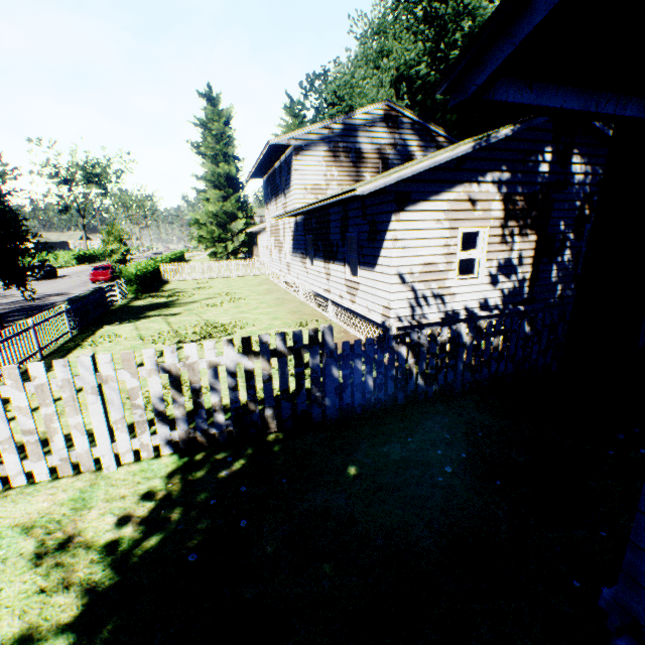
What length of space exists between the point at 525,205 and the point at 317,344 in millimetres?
8090

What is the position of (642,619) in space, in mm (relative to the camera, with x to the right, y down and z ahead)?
(1907, 1769, 1922)

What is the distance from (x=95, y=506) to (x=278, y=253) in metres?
19.9

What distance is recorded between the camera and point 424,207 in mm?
8477

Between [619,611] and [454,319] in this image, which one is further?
[454,319]

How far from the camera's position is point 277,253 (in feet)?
76.5

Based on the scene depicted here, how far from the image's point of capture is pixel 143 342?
38.7 ft

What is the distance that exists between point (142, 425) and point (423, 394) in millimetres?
5318

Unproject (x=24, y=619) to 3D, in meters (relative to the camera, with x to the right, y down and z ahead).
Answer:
(-2.91, 2.90, 3.16)

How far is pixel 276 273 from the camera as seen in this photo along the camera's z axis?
82.3ft

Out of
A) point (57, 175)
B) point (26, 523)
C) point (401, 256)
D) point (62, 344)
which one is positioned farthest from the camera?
point (57, 175)

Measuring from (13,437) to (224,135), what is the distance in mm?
46036

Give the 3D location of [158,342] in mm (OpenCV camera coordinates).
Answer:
(-5963, 716, 11742)

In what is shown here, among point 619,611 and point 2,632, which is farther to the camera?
point 2,632

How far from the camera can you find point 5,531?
163 inches

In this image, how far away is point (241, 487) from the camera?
15.6ft

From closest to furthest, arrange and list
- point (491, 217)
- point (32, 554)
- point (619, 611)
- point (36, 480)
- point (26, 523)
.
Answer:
point (619, 611)
point (32, 554)
point (26, 523)
point (36, 480)
point (491, 217)

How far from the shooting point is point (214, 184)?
41.8 m

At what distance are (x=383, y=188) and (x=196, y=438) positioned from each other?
6984 mm

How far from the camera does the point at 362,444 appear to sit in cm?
560

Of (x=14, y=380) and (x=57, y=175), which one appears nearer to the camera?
(x=14, y=380)

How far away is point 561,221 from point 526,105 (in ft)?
33.1

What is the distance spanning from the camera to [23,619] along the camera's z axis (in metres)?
3.16
